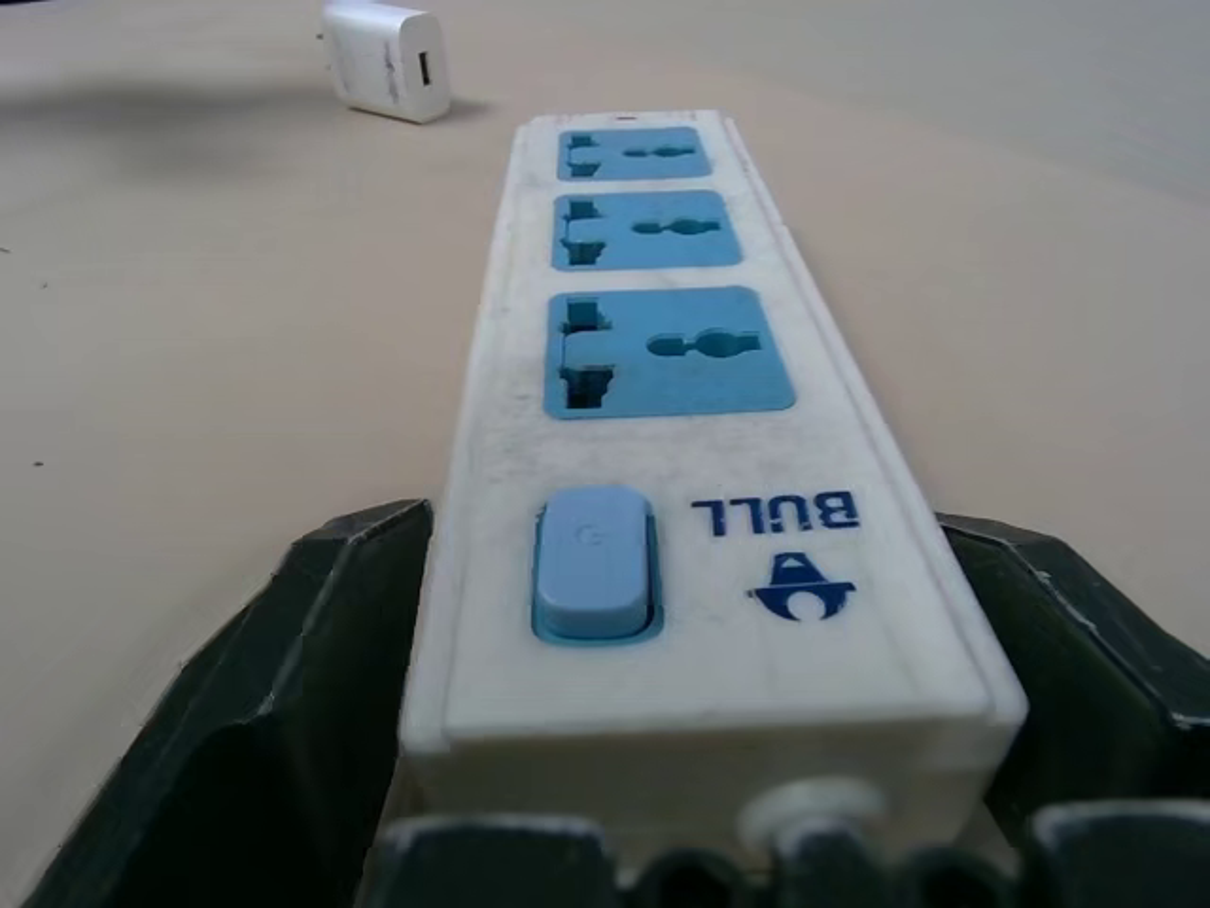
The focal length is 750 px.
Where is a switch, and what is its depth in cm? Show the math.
Pixel: (594, 557)
Edges: (537, 562), (649, 562)
Size in pixels = 649 - 537 = 112 px
True size ≈ 1.0 cm
Distance from the camera = focal length * true size / size in pixels = 750 * 1.0 / 112 = 6.7 cm
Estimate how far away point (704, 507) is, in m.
0.078
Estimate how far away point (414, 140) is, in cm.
26.5
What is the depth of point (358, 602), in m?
0.071
